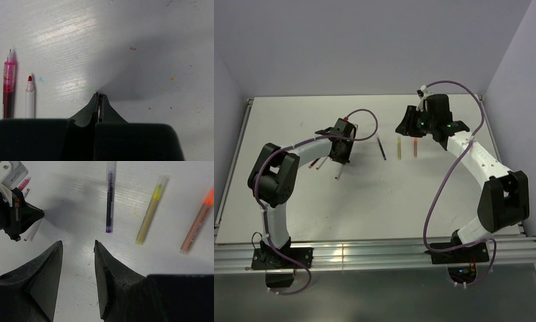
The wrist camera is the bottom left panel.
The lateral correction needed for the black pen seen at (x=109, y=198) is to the right.
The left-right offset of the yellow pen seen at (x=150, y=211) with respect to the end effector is 12 cm right.
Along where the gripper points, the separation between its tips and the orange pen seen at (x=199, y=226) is 8 cm.
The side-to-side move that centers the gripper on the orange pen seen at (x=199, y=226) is 18 cm right.
